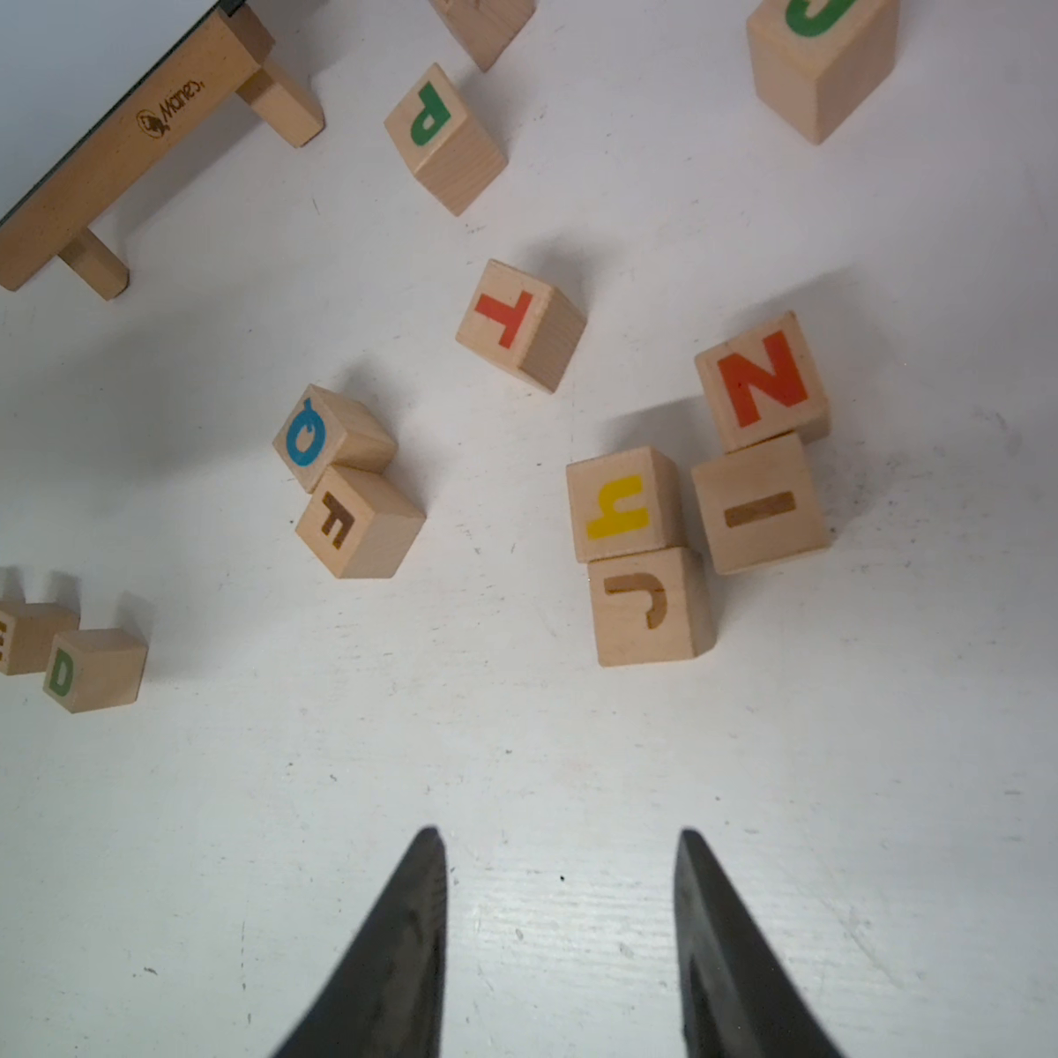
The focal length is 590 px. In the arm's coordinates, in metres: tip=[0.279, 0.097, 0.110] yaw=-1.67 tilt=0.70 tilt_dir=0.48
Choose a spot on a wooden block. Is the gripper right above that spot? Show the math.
Wooden block: pixel (822, 46)
Spot straight below the gripper: (699, 729)
Error right in the picture ≈ 0.042 m
Error up in the picture ≈ 0.181 m
Picture right, in the arm's axes = (cos(yaw), sin(yaw)) = (cos(-1.67), sin(-1.67)) = (-0.099, -0.995)
Picture up, in the arm's axes = (-sin(yaw), cos(yaw)) = (0.995, -0.099)
Move = error right × picture right + error up × picture up = 0.042 × (-0.099, -0.995) + 0.181 × (0.995, -0.099) = (0.176, -0.060) m
New position = tip + move = (0.279, 0.097) + (0.176, -0.060) = (0.455, 0.037) m
Length of the move = √(0.176² + (-0.060)²) = 0.186 m
Lined up (within 0.02 m)? 0.186 ≥ 0.02, so no
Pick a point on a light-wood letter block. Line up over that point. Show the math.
Light-wood letter block: pixel (763, 516)
Spot straight below the gripper: (699, 729)
Error right in the picture ≈ 0.024 m
Error up in the picture ≈ 0.060 m
Picture right, in the arm's axes = (cos(yaw), sin(yaw)) = (cos(-1.67), sin(-1.67)) = (-0.099, -0.995)
Picture up, in the arm's axes = (-sin(yaw), cos(yaw)) = (0.995, -0.099)
Move = error right × picture right + error up × picture up = 0.024 × (-0.099, -0.995) + 0.060 × (0.995, -0.099) = (0.057, -0.030) m
New position = tip + move = (0.279, 0.097) + (0.057, -0.030) = (0.336, 0.067) m
Length of the move = √(0.057² + (-0.030)²) = 0.064 m
Lined up before moving (within 0.02 m)? 0.064 ≥ 0.02, so no
